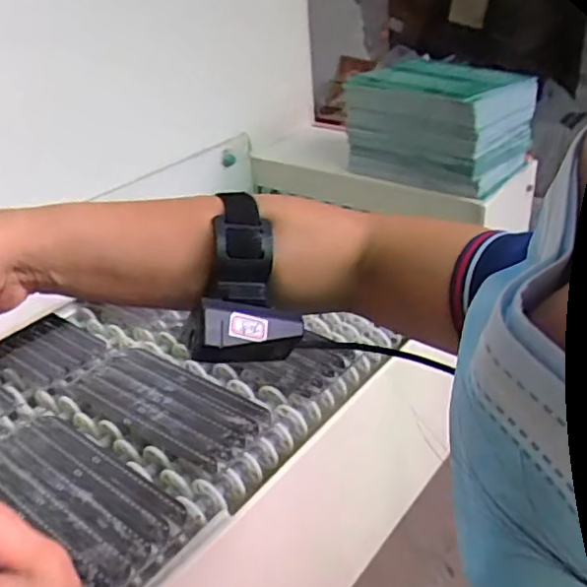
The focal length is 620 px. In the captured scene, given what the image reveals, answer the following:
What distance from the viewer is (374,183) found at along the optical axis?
2.876 ft

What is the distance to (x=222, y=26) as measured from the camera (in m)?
1.05

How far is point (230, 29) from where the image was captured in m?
1.07

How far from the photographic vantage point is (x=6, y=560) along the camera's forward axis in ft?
0.82

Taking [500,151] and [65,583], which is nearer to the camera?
[65,583]

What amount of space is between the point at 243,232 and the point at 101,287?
8.9 centimetres

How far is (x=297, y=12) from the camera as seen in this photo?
1084 millimetres

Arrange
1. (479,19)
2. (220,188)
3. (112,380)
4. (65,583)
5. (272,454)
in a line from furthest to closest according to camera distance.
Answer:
1. (479,19)
2. (220,188)
3. (112,380)
4. (272,454)
5. (65,583)

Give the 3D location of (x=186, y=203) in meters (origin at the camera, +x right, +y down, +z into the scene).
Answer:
(-0.066, -0.056, 0.382)

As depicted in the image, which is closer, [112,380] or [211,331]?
[211,331]

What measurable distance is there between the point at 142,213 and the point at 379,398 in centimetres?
61.1

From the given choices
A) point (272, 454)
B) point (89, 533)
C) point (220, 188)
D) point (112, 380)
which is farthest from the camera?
point (220, 188)

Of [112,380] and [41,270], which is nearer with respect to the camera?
[41,270]

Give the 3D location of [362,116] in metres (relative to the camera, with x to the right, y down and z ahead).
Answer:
(0.095, -0.241, 0.840)

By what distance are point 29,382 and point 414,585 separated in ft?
3.54

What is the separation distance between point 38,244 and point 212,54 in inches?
35.03

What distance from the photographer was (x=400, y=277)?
0.40 m

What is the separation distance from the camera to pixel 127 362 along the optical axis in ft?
2.37

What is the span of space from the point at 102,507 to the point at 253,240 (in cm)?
31.2

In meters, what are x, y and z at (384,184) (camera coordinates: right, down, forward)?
(0.128, -0.153, 0.867)

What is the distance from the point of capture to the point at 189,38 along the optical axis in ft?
3.44

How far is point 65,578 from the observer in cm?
25.3

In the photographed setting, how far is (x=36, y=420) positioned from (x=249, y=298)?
387 mm
